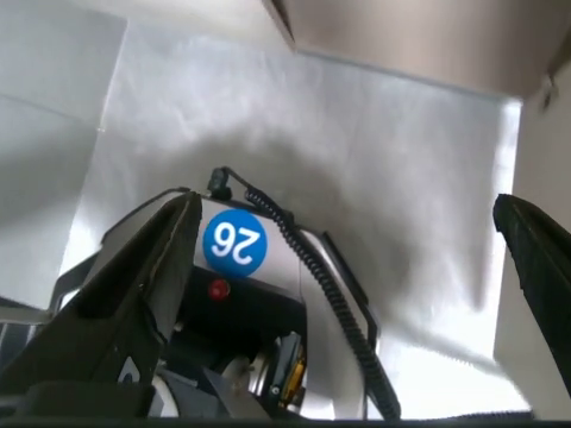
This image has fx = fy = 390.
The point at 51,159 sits 853 mm from the camera.
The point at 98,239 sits 926 mm from the camera.
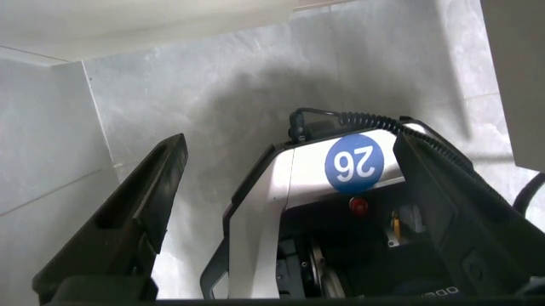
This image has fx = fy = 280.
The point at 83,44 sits 416 mm from the camera.
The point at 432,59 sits 661 mm from the camera.
